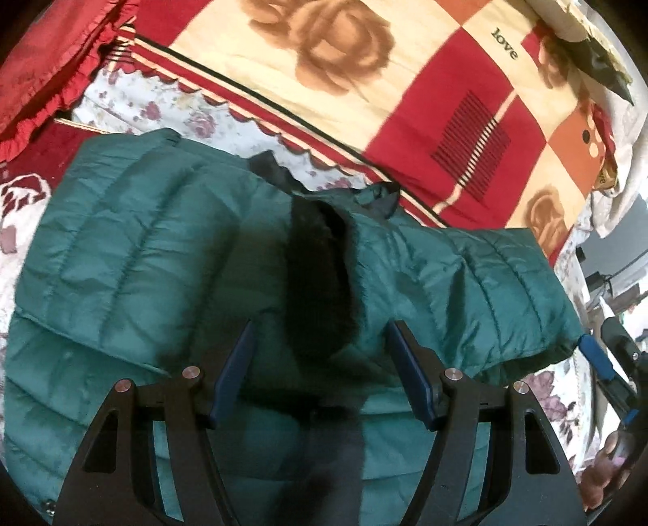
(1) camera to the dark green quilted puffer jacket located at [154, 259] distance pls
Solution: roughly 4 inches
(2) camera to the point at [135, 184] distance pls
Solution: roughly 5 inches
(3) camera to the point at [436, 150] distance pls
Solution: roughly 11 inches
